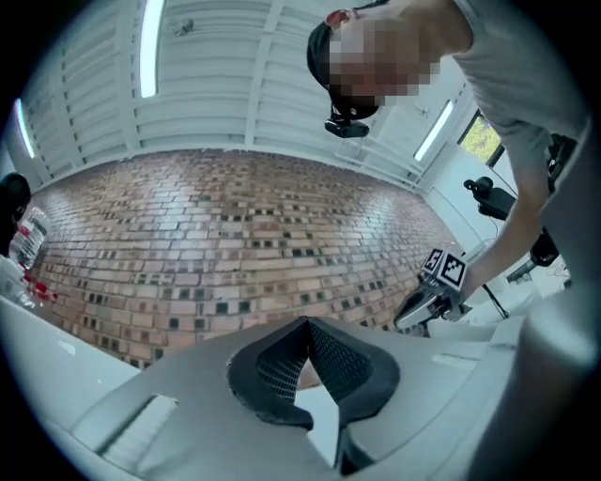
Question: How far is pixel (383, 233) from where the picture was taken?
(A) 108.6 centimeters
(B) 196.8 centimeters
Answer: (A) 108.6 centimeters

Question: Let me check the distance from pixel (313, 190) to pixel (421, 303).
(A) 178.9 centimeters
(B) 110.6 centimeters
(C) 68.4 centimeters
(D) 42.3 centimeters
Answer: (B) 110.6 centimeters

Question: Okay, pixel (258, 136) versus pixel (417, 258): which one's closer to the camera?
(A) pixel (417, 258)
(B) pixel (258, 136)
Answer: (A) pixel (417, 258)

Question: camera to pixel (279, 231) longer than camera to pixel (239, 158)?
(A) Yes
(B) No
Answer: (B) No

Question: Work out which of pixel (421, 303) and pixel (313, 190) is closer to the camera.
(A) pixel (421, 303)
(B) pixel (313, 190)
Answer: (A) pixel (421, 303)

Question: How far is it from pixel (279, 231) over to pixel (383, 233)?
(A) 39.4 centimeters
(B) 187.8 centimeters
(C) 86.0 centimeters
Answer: (C) 86.0 centimeters

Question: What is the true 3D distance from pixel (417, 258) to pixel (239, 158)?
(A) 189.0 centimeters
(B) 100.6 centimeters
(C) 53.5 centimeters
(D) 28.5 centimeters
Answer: (A) 189.0 centimeters

